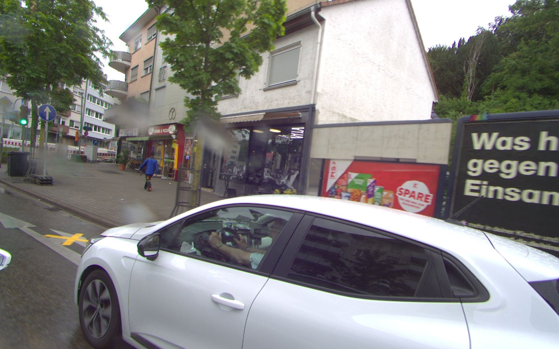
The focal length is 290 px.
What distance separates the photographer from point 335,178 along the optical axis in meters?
9.02

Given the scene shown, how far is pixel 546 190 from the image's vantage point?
5246mm

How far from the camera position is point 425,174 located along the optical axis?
22.8 ft

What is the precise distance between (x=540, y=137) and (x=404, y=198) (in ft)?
9.30

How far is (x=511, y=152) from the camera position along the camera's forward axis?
18.6 ft

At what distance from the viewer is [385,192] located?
7.69 meters

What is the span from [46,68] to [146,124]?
9868 millimetres

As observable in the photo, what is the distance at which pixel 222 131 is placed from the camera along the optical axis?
47.2 ft

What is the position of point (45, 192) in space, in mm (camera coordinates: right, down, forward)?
(-7726, 337, 9424)

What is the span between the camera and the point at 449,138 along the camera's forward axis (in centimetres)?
651

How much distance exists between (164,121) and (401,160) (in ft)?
56.2

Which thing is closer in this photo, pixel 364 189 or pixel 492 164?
pixel 492 164

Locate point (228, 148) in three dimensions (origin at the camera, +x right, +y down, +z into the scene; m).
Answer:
(-2.68, -1.64, 14.59)

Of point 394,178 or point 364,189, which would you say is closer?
point 394,178

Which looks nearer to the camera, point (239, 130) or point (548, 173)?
point (548, 173)

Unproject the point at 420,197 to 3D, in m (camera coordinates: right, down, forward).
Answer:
(3.38, 0.35, 6.98)

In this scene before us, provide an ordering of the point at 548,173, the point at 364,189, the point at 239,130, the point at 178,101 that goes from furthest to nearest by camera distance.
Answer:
the point at 178,101 → the point at 239,130 → the point at 364,189 → the point at 548,173

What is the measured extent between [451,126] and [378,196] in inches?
94.4

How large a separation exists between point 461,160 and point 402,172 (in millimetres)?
1391

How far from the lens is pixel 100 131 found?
60973mm

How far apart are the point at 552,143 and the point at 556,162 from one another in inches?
13.7

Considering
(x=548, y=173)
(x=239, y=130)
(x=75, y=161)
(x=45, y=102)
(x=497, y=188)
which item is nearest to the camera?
(x=548, y=173)

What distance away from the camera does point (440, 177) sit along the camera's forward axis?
6608 millimetres
